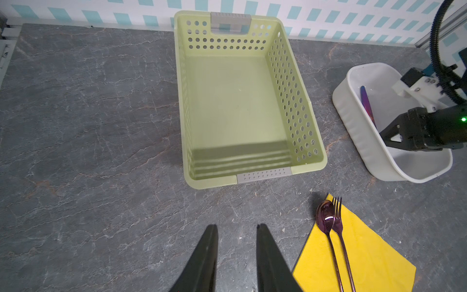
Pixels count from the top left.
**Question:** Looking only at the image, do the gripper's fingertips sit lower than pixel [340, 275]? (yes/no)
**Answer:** no

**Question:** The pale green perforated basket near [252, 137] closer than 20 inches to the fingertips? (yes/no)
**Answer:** yes

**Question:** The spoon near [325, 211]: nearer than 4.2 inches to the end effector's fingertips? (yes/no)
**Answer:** no

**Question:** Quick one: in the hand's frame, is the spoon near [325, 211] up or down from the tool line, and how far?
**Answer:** 5.8 inches down

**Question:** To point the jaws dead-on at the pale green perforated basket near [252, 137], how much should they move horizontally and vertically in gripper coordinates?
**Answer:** 1.4 inches to the right, then 2.0 inches down

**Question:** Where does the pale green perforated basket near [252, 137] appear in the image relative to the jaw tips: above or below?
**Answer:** above

